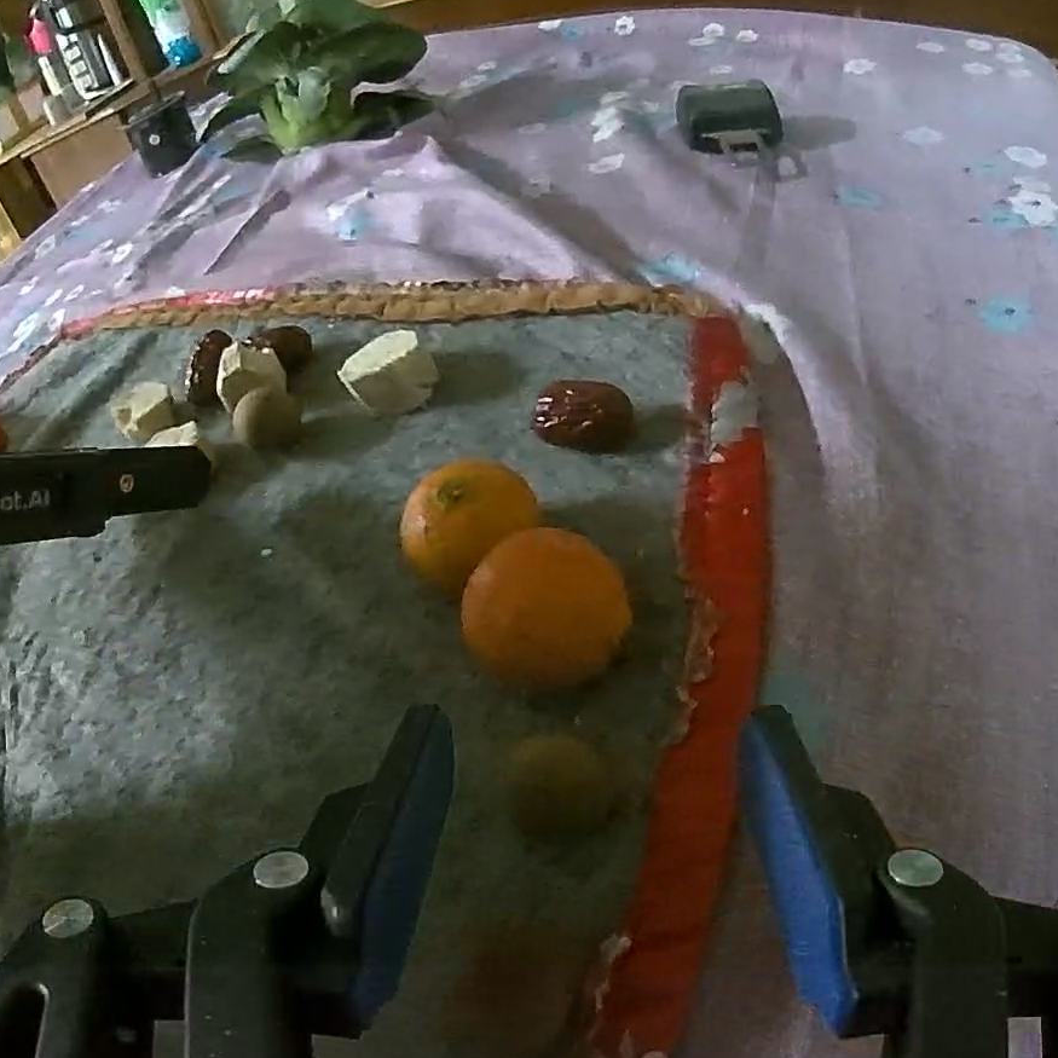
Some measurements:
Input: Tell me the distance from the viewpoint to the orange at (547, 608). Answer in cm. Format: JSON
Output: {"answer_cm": 14.4}
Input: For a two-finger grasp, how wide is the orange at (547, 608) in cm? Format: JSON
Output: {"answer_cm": 3.3}
